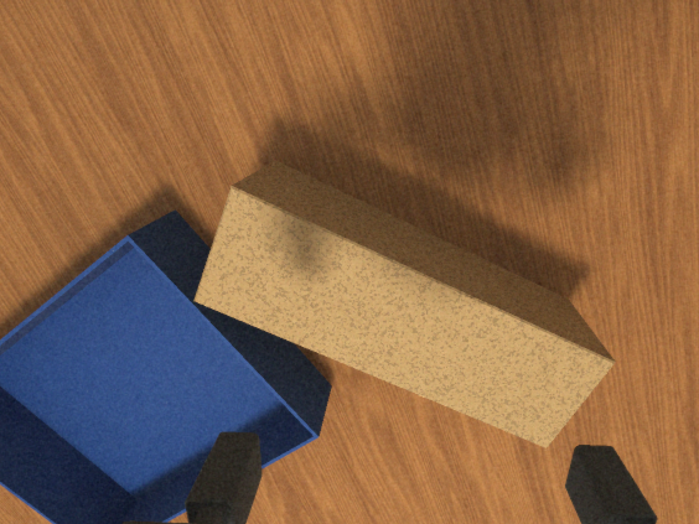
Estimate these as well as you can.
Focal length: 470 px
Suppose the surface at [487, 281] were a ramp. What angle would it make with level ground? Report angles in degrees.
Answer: 90
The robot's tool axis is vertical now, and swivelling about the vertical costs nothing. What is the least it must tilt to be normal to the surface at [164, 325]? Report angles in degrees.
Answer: 0
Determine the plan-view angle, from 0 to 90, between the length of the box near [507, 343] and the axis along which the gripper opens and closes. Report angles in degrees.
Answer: 23
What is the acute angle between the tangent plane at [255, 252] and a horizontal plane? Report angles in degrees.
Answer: 0
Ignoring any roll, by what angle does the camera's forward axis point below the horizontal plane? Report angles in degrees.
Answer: 69
